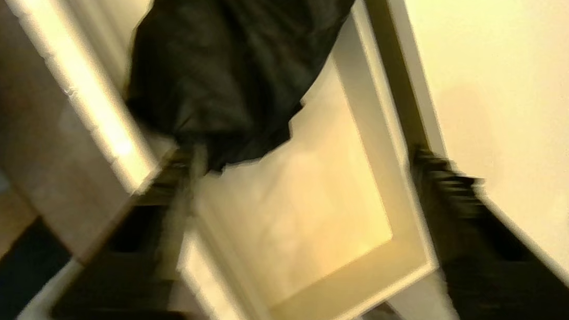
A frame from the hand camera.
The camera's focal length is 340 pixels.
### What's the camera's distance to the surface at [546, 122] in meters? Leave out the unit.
0.275

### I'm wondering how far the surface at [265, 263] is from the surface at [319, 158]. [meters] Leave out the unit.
0.132

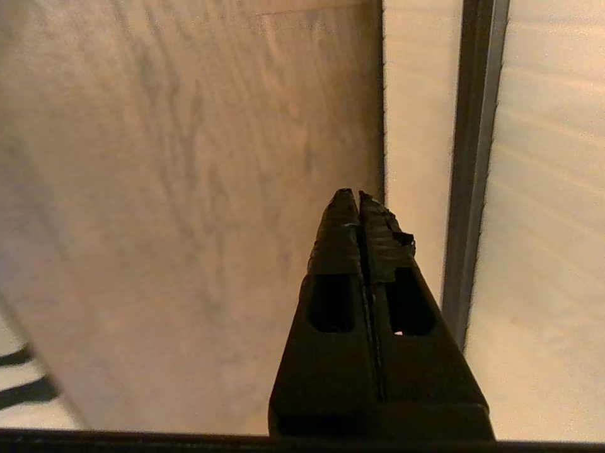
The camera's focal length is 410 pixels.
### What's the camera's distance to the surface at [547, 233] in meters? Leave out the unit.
0.206

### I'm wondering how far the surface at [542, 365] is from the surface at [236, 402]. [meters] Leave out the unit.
0.549

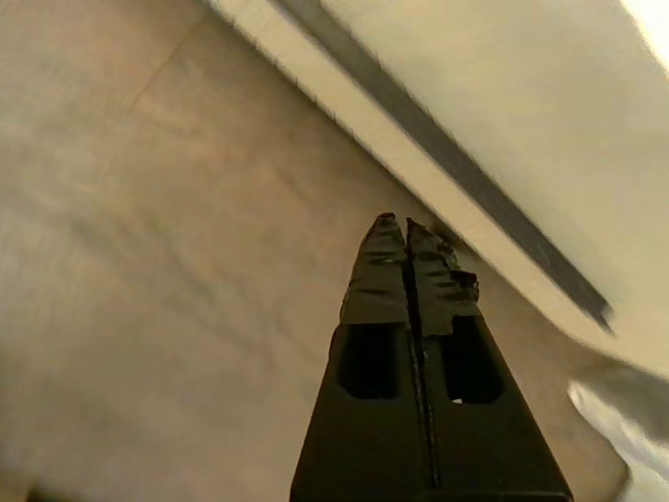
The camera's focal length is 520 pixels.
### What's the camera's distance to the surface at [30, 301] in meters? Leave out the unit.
0.487

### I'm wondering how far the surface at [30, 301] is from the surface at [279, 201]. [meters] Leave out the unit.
0.254

